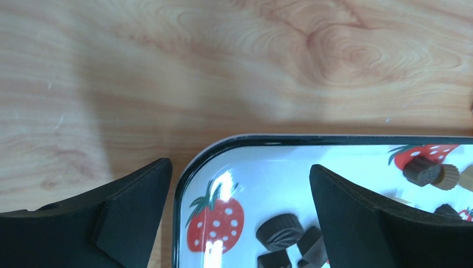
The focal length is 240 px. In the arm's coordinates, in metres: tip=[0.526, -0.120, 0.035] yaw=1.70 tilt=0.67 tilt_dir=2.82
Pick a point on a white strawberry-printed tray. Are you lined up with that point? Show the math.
White strawberry-printed tray: at (245, 186)
Spot straight below the gripper: (236, 162)
Error right in the image ≈ 0.009 m
Error up in the image ≈ -0.022 m
Image right, in the arm's axes = (cos(yaw), sin(yaw)) = (cos(1.70), sin(1.70)) = (-0.129, 0.992)
Image up, in the arm's axes = (-sin(yaw), cos(yaw)) = (-0.992, -0.129)
Move = error right * image right + error up * image up = 0.009 * (-0.129, 0.992) + (-0.022) * (-0.992, -0.129) = (0.021, 0.012) m
Goal = tip + move = (0.526, -0.120) + (0.021, 0.012) = (0.547, -0.108) m
Length of the move = sqrt(0.021^2 + 0.012^2) = 0.024 m
Lined up (within 0.02 m)? 0.024 >= 0.02, so no
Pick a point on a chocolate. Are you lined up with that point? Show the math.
Chocolate: at (280, 233)
Spot straight below the gripper: (236, 162)
Error right in the image ≈ 0.035 m
Error up in the image ≈ -0.061 m
Image right, in the arm's axes = (cos(yaw), sin(yaw)) = (cos(1.70), sin(1.70)) = (-0.129, 0.992)
Image up, in the arm's axes = (-sin(yaw), cos(yaw)) = (-0.992, -0.129)
Move = error right * image right + error up * image up = 0.035 * (-0.129, 0.992) + (-0.061) * (-0.992, -0.129) = (0.056, 0.043) m
Goal = tip + move = (0.526, -0.120) + (0.056, 0.043) = (0.582, -0.077) m
Length of the move = sqrt(0.056^2 + 0.043^2) = 0.071 m
Lined up (within 0.02 m)? 0.071 >= 0.02, so no
